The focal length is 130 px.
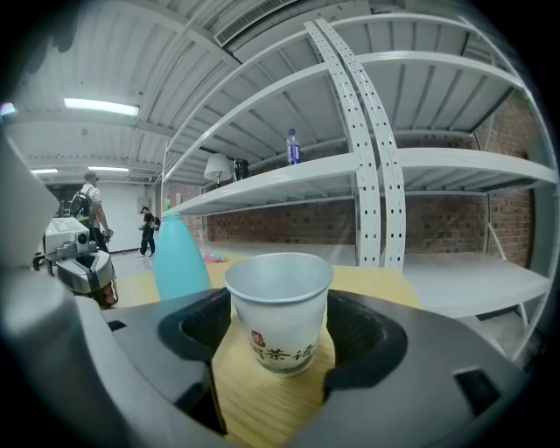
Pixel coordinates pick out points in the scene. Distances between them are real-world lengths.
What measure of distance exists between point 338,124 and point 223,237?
1687 millimetres

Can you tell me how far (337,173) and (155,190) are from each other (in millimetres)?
6481

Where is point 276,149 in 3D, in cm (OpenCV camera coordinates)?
(0.6, -63.5, 101.4)

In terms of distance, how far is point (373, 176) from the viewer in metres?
0.273

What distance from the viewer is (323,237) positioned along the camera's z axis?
0.994 m

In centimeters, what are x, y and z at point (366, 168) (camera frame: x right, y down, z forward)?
(22.5, -14.3, 27.9)

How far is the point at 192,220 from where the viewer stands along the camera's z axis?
218.4cm

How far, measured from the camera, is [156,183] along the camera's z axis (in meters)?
3.741

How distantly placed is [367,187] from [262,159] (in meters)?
1.102

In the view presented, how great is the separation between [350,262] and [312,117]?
0.810m

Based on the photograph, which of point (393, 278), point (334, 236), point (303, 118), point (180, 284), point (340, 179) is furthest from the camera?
point (334, 236)

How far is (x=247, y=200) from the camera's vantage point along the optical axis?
2.750ft

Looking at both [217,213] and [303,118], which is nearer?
[303,118]

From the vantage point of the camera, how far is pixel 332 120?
62.7cm

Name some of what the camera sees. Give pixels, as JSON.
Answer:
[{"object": "cup", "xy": [280, 306]}]

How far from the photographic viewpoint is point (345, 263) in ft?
1.845

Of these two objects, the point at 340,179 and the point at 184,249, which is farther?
the point at 340,179

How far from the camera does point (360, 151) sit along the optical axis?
0.925 ft
